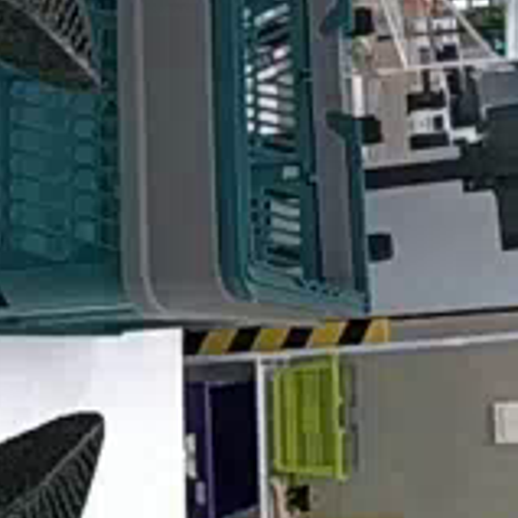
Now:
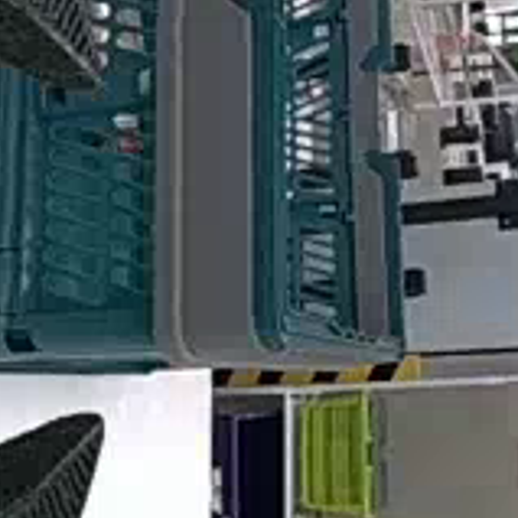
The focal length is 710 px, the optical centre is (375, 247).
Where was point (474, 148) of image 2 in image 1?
[439, 113]
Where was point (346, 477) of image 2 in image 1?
[319, 439]
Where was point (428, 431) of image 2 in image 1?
[398, 392]
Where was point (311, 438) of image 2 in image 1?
[283, 402]
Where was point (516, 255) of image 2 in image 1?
[481, 218]
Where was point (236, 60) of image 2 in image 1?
[195, 18]
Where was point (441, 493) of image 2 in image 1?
[412, 452]
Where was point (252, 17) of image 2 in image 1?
out of view
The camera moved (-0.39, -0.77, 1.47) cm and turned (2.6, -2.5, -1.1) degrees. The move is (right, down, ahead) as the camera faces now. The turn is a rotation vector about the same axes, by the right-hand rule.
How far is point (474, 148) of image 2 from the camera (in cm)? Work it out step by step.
Match in image 1: (439, 113)
Lens distortion: small
Without the rotation = (439, 113) rotated by (-2.6, 2.5, 1.1) degrees = (472, 147)
Disparity in x = 472 - 474 = -2 px, too small to triangulate
Estimated depth ~ 421.0 cm
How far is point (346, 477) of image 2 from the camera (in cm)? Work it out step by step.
Match in image 1: (319, 439)
Lens distortion: small
Without the rotation = (319, 439) rotated by (-2.6, 2.5, 1.1) degrees = (346, 473)
Disparity in y = 473 - 477 = -4 px, too small to triangulate
Estimated depth ~ 197.6 cm
